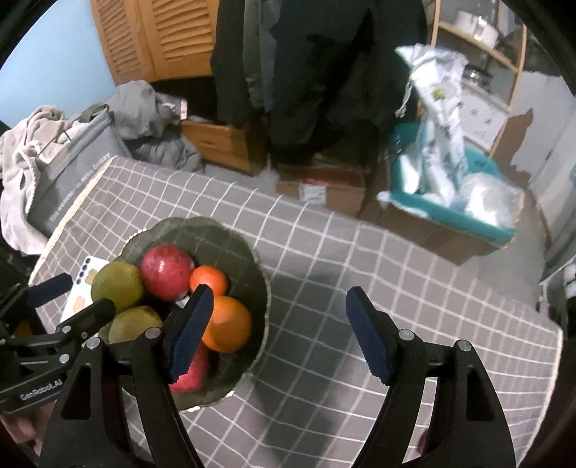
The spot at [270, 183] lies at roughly 847 millimeters from the camera.
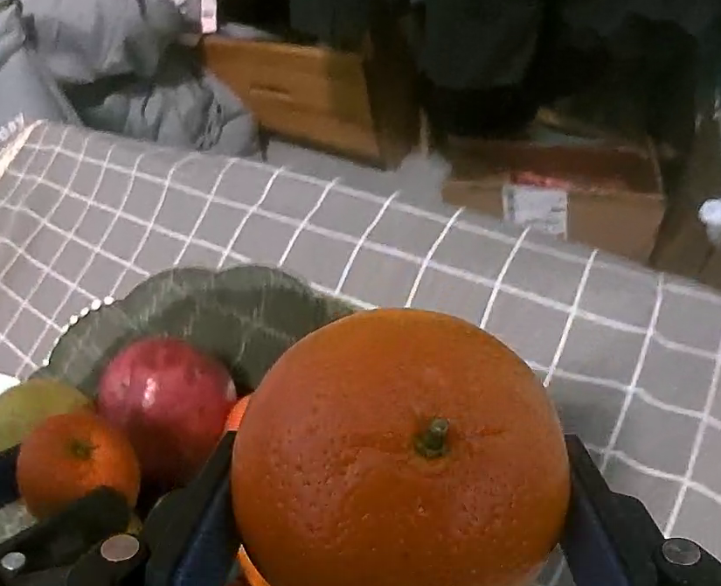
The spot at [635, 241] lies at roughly 575 millimeters from the camera.
